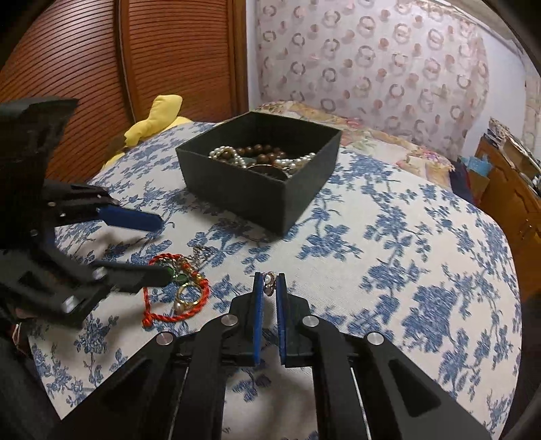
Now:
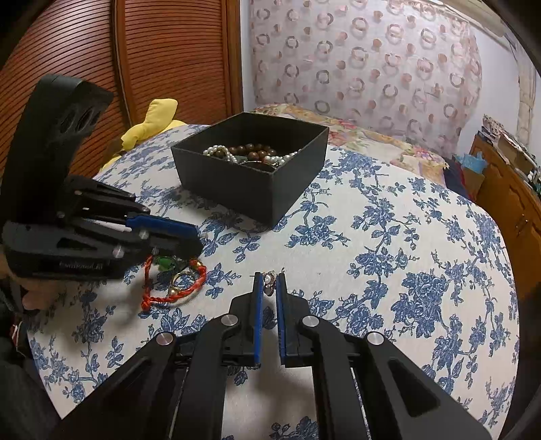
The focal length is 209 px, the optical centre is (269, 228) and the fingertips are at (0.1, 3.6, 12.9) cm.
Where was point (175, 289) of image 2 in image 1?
[181, 303]
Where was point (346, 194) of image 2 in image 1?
[358, 202]
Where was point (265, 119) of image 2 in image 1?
[275, 119]
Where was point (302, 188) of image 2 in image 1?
[313, 194]
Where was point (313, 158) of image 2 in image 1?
[325, 163]
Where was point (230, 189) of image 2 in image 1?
[239, 195]
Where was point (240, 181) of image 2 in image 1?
[250, 186]
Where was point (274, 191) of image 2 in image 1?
[287, 199]
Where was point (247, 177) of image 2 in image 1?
[257, 183]
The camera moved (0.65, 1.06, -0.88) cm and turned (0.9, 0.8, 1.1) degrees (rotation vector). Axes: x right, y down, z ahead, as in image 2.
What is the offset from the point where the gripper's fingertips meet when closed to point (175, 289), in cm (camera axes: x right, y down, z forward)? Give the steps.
Match in image 1: (181, 303)
Lens distortion: noticeable, but triangulation still works here
Corrected for the turn = (181, 303) rotated by (-0.9, -0.8, -1.1) degrees = (179, 309)
Disparity in y = 309 - 289 = 20 px
Pixels from centre = 309 - 228 = 81 px
Depth = (focal length * move down - pixels from centre * move ahead) / disparity = (209 * 1.06 - 81 * (-0.88)) / 20 = (221.54 - (-71.28)) / 20 = 292.82 / 20 = 14.6 cm
Right of the camera: about -7.3 cm
Down from the camera: about 4.8 cm
From the fingertips = (right, down, depth) - fingertips = (-7.3, 4.8, 14.6) - (0.1, 3.6, 12.9) = (-7.4, 1.2, 1.7) cm
Between the fingers? no
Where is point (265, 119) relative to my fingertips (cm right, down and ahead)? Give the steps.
Match in image 1: (275, 119)
Lens distortion: too large to triangulate
Estimated depth: about 25.1 cm
Right of the camera: about -0.5 cm
Down from the camera: about -14.5 cm
From the fingertips = (right, down, depth) - fingertips = (-0.5, -14.5, 25.1) - (0.1, 3.6, 12.9) = (-0.6, -18.1, 12.2) cm
Between the fingers? no
